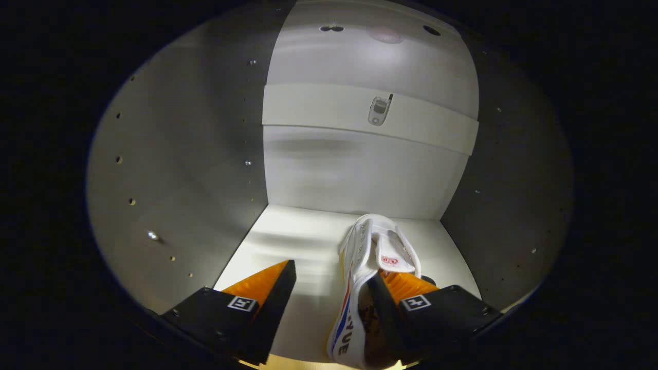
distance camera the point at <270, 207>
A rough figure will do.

27 cm.

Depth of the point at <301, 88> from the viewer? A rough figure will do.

18 cm.

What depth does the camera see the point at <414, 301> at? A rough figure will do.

6 cm.

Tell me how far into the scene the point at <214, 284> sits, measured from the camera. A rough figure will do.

12 cm.

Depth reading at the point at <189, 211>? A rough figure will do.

10 cm.

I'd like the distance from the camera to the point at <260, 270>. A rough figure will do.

15 cm.

